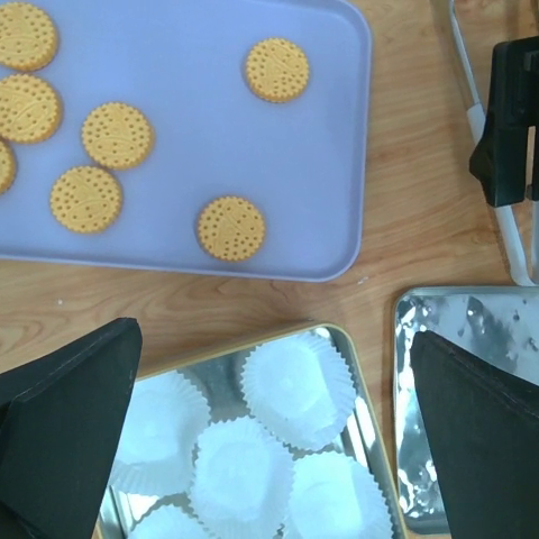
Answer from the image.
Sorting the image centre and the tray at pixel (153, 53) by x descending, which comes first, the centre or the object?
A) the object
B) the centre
B) the centre
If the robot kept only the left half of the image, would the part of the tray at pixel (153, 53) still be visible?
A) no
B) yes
B) yes
